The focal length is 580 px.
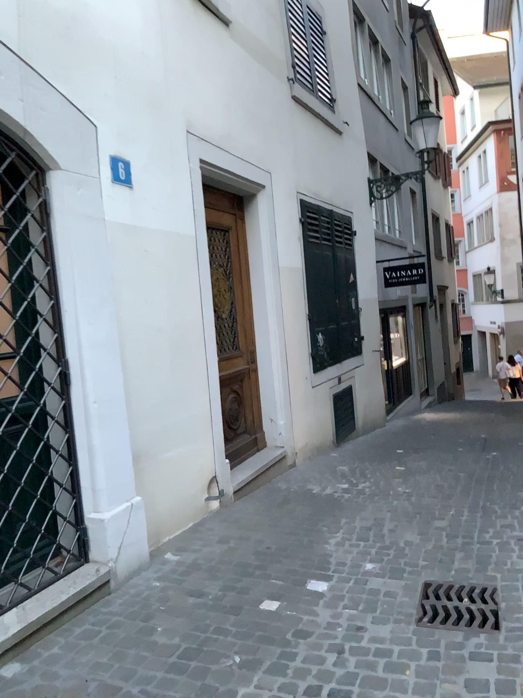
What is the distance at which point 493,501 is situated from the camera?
4219mm

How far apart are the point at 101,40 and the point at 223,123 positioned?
1558 millimetres

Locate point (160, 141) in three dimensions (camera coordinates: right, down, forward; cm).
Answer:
(-67, -134, 393)

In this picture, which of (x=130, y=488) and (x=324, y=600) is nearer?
(x=324, y=600)

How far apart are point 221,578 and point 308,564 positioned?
0.52 m

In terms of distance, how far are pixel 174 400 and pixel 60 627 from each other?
1.60 m

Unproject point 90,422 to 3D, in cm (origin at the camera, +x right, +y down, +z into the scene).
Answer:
(-93, 44, 319)

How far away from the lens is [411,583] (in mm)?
3098

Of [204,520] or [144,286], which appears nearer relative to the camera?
[144,286]

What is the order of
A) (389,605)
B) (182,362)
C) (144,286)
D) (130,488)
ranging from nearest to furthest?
1. (389,605)
2. (130,488)
3. (144,286)
4. (182,362)

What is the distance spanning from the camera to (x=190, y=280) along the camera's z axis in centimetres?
430

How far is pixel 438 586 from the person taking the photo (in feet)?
10.0

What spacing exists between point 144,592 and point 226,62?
407 centimetres

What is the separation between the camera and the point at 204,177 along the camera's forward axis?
4684mm

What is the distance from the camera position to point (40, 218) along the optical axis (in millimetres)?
3123

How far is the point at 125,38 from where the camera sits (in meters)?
3.57

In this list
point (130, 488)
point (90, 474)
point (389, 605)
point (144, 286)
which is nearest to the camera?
point (389, 605)

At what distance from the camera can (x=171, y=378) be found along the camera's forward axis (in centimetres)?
398

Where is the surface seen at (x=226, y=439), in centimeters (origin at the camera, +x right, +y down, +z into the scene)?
(-28, 81, 485)

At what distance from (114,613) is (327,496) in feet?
7.27

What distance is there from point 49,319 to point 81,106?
1.18 metres

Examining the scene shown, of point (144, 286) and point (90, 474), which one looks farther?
point (144, 286)

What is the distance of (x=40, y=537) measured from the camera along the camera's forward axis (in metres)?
2.95
